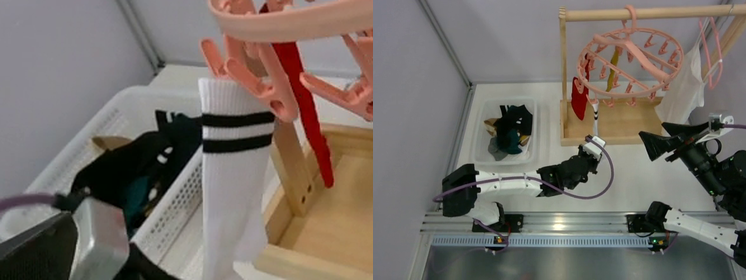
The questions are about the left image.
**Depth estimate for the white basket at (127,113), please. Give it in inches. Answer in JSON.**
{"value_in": 36.2}

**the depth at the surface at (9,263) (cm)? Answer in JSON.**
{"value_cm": 10.8}

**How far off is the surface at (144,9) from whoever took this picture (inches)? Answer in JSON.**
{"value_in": 44.0}

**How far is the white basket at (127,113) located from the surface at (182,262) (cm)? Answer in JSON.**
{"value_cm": 32.2}

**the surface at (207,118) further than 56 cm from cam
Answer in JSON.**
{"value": false}

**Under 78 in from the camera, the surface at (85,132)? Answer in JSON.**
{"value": true}

